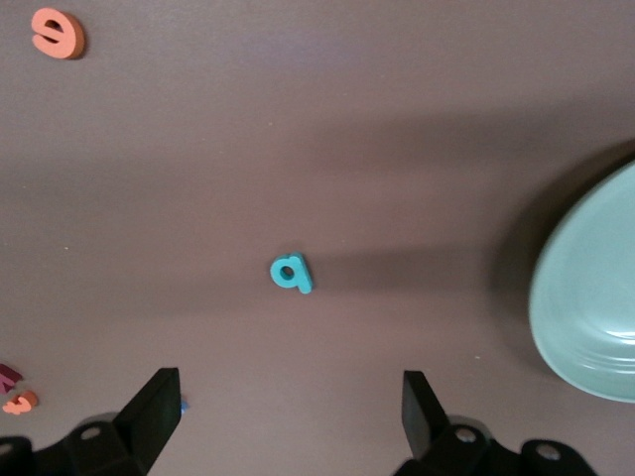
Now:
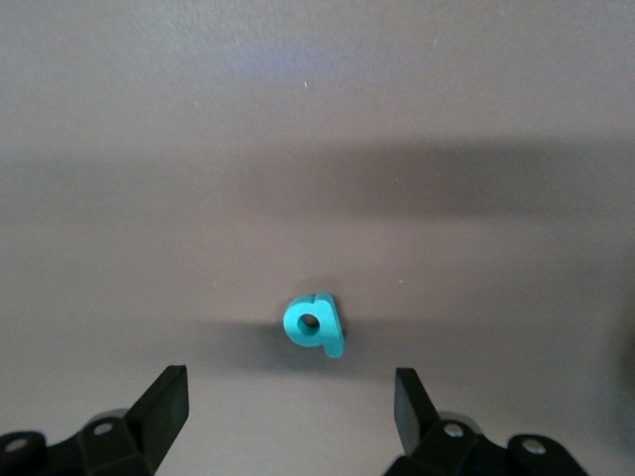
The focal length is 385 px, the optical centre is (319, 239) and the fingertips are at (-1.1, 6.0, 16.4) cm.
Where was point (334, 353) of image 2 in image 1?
[306, 290]
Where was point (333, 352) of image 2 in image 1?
[305, 290]
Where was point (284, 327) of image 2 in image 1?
[270, 275]
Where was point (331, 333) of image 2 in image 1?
[302, 277]
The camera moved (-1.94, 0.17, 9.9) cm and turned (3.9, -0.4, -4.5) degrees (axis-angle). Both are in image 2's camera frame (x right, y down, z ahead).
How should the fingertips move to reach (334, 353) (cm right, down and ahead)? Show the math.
In image 1: (306, 290)
Lens distortion: small
Without the rotation = (306, 290) rotated by (-3.9, 0.4, 4.5) degrees = (304, 316)
Shift in y = 316 − 353 = -37 px
Pixels from centre = 316 − 239 = 77 px
Depth = (focal length × move down − pixels from centre × move ahead) / shift = (385 × 0.17 − 77 × 9.9) / (-37) = (65.45 − 762.3) / (-37) = -696.85 / (-37) = 18.8 cm
Right of the camera = (x − centre x) × depth / focal length = (334 − 319) × 18.8 / 385 = 0.7 cm
Down from the camera = (y − centre y) × depth / focal length = (353 − 239) × 18.8 / 385 = 5.6 cm
Offset = (right, down, depth) − fingertips = (0.7, 5.6, 18.8) − (-1.1, 6.0, 16.4) = (1.8, -0.4, 2.4) cm
Between the fingers? no
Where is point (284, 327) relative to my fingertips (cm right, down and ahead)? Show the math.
In image 1: (270, 275)
Lens distortion: small
Without the rotation = (270, 275) rotated by (-3.9, 0.4, 4.5) degrees = (269, 298)
Shift in y = 298 − 327 = -29 px
Pixels from centre = 298 − 239 = 59 px
Depth = (focal length × move down − pixels from centre × move ahead) / shift = (385 × 0.17 − 59 × 9.9) / (-29) = (65.45 − 584.1) / (-29) = -518.65 / (-29) = 17.9 cm
Right of the camera = (x − centre x) × depth / focal length = (284 − 319) × 17.9 / 385 = -1.6 cm
Down from the camera = (y − centre y) × depth / focal length = (327 − 239) × 17.9 / 385 = 4.1 cm
Offset = (right, down, depth) − fingertips = (-1.6, 4.1, 17.9) − (-1.1, 6.0, 16.4) = (-0.5, -1.9, 1.5) cm
Between the fingers? no
